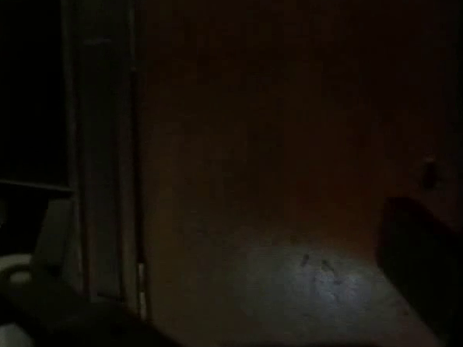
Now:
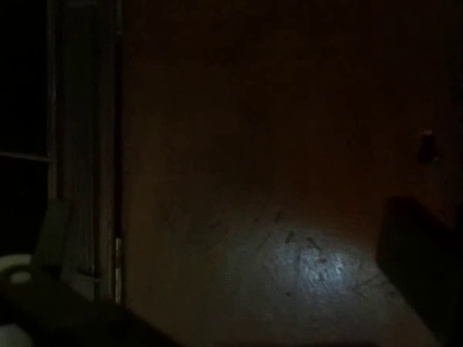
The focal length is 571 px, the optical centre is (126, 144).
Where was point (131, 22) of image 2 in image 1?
[144, 58]
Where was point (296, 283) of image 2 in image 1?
[313, 304]
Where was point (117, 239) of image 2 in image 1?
[140, 264]
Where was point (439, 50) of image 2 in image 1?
[435, 81]
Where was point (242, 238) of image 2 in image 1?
[259, 260]
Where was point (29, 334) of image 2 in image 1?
on the gripper
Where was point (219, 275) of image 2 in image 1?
[239, 296]
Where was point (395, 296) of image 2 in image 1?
[407, 312]
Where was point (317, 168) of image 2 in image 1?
[327, 193]
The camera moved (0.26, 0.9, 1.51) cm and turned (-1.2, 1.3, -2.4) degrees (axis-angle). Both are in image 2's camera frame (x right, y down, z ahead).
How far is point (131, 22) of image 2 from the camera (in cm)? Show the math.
Match in image 1: (144, 58)
Lens distortion: small
Without the rotation = (144, 58) rotated by (1.2, -1.3, 2.4) degrees = (135, 46)
Disparity in y = 46 − 22 = 24 px
Pixels from centre = 46 − 144 = -98 px
Depth = (focal length × move down − pixels from centre × move ahead) ÷ disparity = (571 × 0.9 − (-98) × 1.51) ÷ 24 = (513.9 − (-147.98)) ÷ 24 = 661.88 ÷ 24 = 27.6 cm
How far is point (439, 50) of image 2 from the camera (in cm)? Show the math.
Match in image 1: (435, 81)
Lens distortion: small
Without the rotation = (435, 81) rotated by (1.2, -1.3, 2.4) degrees = (422, 82)
Disparity in y = 82 − 50 = 32 px
Pixels from centre = 82 − 144 = -62 px
Depth = (focal length × move down − pixels from centre × move ahead) ÷ disparity = (571 × 0.9 − (-62) × 1.51) ÷ 32 = (513.9 − (-93.62)) ÷ 32 = 607.52 ÷ 32 = 19.0 cm
